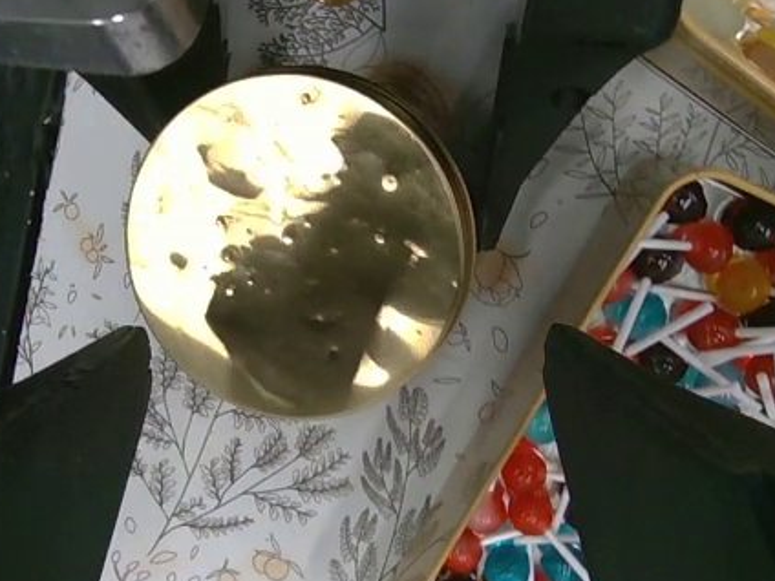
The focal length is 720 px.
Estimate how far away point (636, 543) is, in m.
0.101
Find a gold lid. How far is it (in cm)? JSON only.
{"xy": [302, 229], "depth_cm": 16.2}
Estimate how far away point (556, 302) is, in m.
0.221
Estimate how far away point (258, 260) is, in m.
0.165
